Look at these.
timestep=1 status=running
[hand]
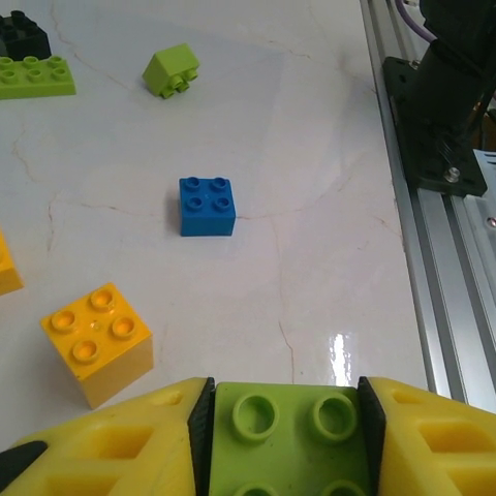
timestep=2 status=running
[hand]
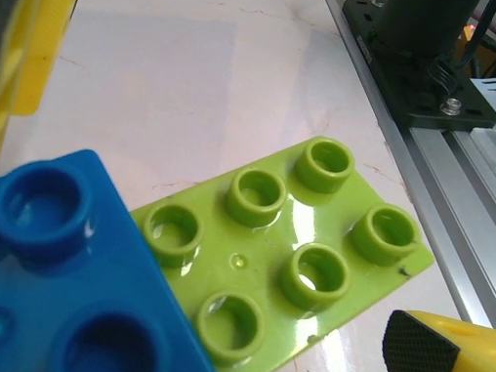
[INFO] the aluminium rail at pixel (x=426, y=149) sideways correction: Right: 150 mm.
